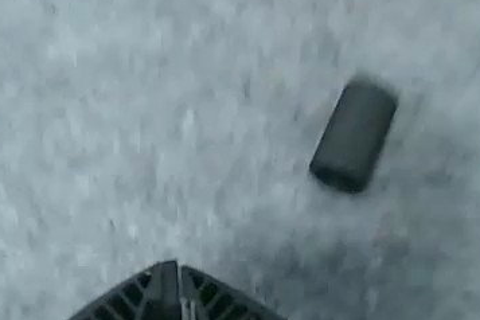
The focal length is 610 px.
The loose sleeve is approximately 18 millimetres in width.
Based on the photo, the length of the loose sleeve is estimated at 35 millimetres.
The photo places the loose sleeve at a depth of 182 millimetres.
